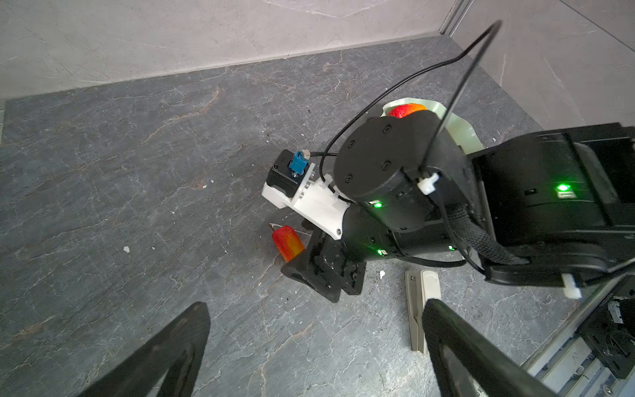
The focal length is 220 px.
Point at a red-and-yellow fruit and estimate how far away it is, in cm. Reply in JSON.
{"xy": [288, 242], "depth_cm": 31.6}
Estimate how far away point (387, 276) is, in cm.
35.5
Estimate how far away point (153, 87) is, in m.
0.440
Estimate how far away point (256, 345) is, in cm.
28.9
